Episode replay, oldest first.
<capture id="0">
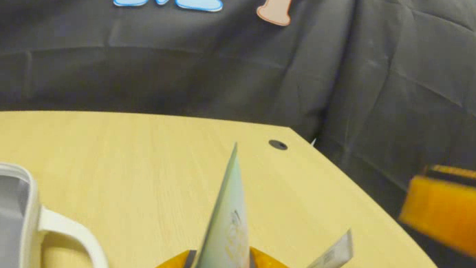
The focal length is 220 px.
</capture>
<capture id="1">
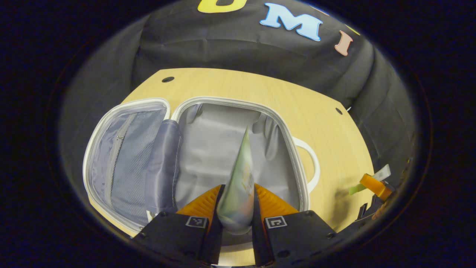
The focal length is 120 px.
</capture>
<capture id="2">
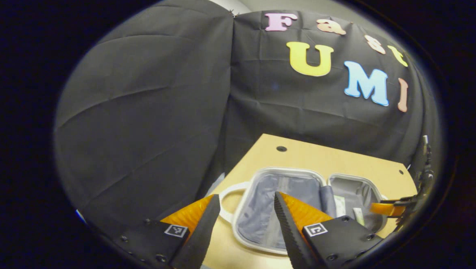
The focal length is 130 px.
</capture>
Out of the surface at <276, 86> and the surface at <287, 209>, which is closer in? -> The closer one is the surface at <287, 209>.
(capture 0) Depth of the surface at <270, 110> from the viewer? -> It's about 82.9 cm away.
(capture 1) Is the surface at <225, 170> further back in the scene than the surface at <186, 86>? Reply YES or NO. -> NO
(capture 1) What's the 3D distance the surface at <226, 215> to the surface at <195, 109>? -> approx 23.8 cm
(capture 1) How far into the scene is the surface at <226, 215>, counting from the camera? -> The camera is 7.3 cm from the surface at <226, 215>.
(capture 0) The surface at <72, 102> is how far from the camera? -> Roughly 62.0 cm.
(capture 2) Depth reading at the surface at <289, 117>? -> Approximately 98.7 cm.
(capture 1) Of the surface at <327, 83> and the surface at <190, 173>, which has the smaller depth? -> The surface at <190, 173> is in front.
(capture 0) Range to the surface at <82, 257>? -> Maybe 17.1 cm.
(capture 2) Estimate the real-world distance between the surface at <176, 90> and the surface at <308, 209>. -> Approximately 92.3 cm.
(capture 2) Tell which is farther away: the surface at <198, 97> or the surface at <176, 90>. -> Probably the surface at <198, 97>.
